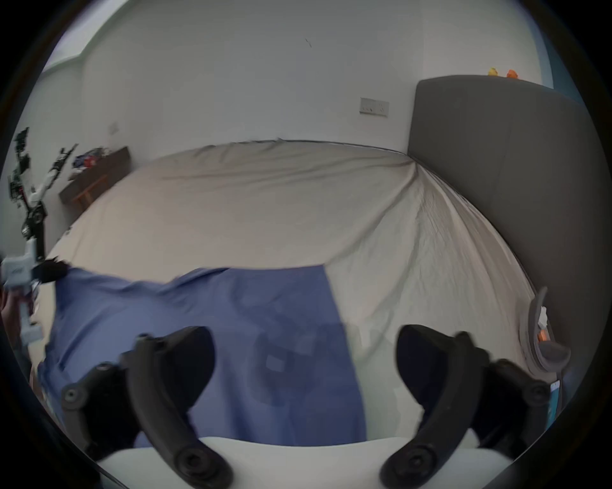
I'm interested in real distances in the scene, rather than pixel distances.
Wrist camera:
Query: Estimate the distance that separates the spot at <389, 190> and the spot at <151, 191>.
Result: 88.3 centimetres
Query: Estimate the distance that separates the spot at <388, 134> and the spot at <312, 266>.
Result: 106.7 centimetres
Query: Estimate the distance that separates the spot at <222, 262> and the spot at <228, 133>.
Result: 108.8 centimetres
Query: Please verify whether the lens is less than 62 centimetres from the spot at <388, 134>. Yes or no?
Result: No
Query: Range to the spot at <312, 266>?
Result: 27.8 centimetres
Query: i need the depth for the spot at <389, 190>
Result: 48.8 centimetres
